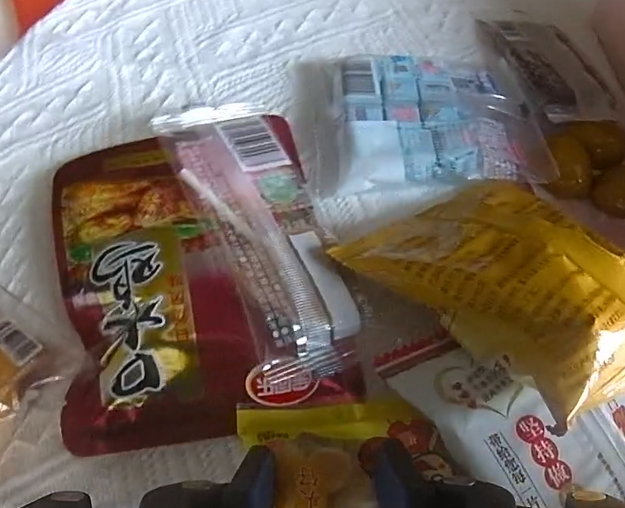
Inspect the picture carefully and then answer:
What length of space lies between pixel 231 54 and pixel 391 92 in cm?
8.2

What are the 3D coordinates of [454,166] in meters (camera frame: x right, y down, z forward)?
(0.054, -0.034, 0.220)

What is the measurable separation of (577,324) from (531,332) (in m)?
0.013

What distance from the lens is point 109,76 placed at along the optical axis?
25.6 centimetres

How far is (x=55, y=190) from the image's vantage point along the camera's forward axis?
20.6cm

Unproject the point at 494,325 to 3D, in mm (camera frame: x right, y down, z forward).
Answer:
(50, 19, 156)

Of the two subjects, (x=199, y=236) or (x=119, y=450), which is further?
(x=199, y=236)

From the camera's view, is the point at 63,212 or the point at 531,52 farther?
the point at 531,52

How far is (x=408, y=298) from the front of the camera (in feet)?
0.570

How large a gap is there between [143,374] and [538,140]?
0.173 m

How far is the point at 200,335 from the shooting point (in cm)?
16.9

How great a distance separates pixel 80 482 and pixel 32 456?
0.019 metres

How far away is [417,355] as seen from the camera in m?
0.166

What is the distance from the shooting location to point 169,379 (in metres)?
0.162

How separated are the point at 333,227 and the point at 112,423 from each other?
0.103 meters

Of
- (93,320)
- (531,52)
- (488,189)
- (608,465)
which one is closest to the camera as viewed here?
(608,465)

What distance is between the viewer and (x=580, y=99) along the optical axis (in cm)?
24.1

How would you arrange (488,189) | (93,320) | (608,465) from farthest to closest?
(488,189) > (93,320) > (608,465)

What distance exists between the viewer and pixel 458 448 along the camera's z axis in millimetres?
148

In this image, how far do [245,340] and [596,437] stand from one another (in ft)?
0.350

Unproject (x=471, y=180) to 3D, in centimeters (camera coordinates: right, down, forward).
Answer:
(6.0, -2.9, 21.9)

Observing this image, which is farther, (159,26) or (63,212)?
(159,26)

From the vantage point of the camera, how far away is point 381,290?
18.0 centimetres
